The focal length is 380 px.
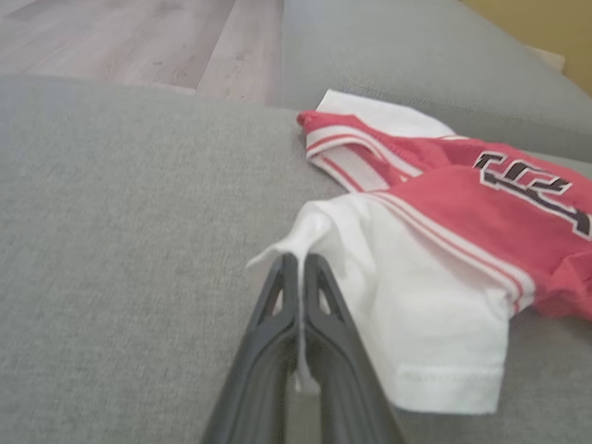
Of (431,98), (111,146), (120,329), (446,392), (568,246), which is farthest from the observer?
(431,98)

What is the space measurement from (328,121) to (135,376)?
0.20 m

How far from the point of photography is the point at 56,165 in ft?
0.75

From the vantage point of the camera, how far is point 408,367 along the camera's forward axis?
0.436ft

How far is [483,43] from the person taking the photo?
0.74m

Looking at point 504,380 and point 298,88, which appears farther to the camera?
point 298,88

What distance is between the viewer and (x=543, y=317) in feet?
0.65

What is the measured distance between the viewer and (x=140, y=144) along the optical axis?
261 mm

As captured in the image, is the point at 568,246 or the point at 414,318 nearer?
the point at 414,318

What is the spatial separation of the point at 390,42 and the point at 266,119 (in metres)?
0.41

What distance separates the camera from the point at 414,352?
13.5 centimetres

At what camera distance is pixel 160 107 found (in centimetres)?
31.5

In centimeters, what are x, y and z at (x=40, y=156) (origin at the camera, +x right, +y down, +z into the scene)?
(-15.9, -4.1, 23.5)

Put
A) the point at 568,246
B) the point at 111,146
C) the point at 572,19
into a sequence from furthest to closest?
the point at 572,19, the point at 111,146, the point at 568,246

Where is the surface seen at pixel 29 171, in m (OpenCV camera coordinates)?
(-0.157, -0.030, 0.222)

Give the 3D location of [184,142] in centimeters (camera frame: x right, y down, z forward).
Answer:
(-8.0, -5.6, 27.2)

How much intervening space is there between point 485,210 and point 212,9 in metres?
1.96

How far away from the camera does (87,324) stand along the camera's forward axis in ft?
0.51

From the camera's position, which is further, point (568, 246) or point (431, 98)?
point (431, 98)

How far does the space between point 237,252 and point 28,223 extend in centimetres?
10.7

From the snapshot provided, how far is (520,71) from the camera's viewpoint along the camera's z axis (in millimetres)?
668

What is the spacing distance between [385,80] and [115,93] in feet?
1.24

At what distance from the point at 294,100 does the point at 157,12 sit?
1.29 m
